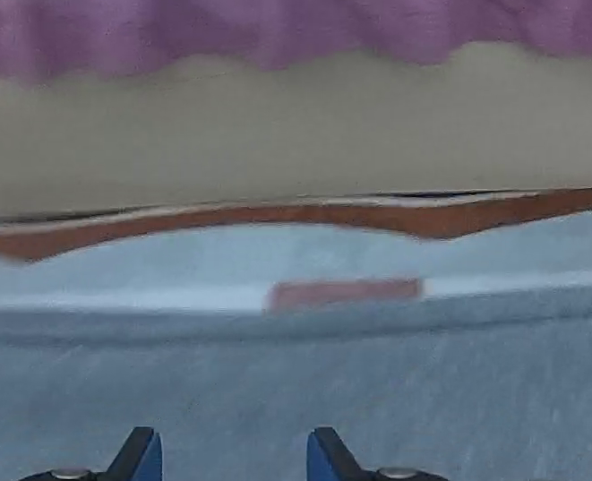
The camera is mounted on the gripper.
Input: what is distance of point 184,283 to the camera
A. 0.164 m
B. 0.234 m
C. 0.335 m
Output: C. 0.335 m
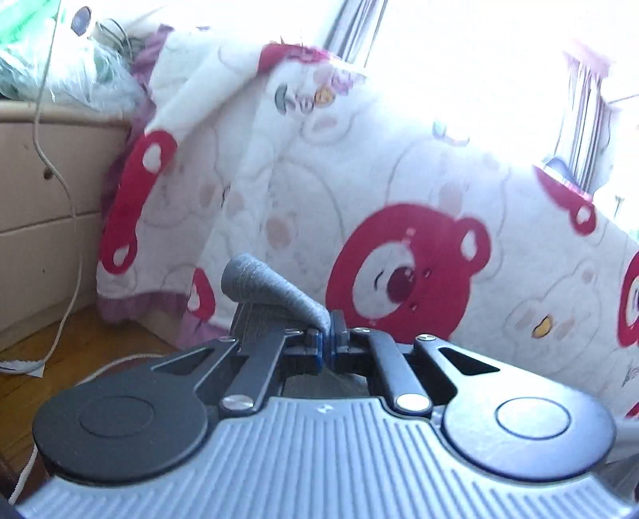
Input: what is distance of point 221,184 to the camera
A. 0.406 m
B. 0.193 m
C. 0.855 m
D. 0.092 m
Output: A. 0.406 m
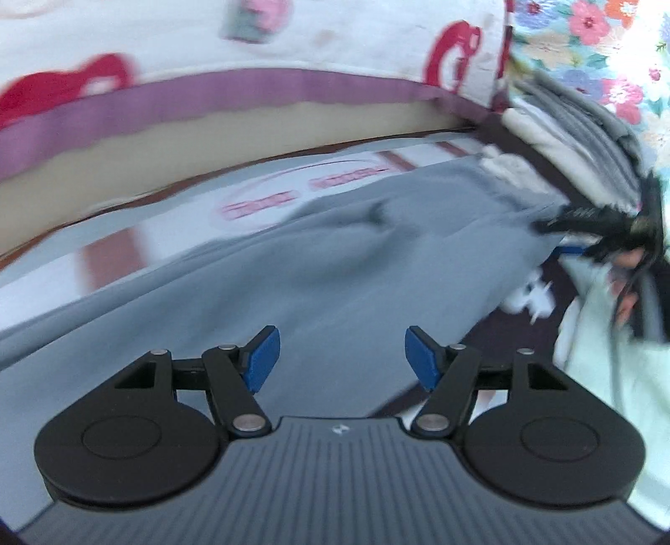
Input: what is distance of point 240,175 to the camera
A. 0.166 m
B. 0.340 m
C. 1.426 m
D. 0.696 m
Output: B. 0.340 m
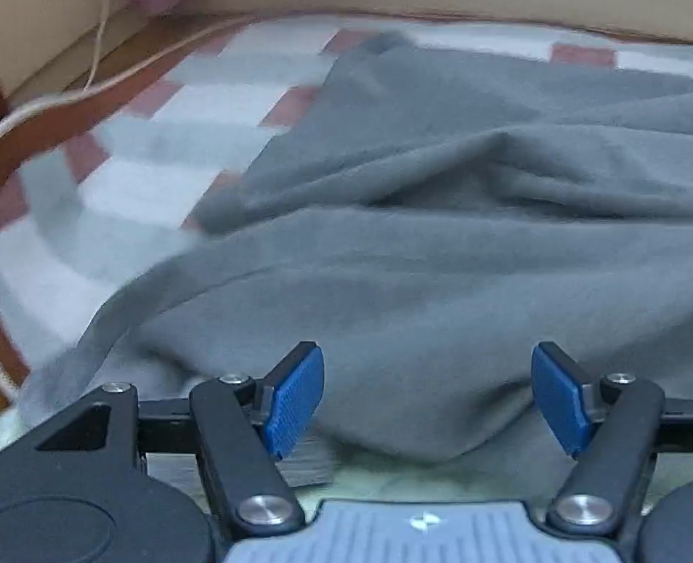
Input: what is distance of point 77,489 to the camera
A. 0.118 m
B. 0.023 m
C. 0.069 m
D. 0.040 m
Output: C. 0.069 m
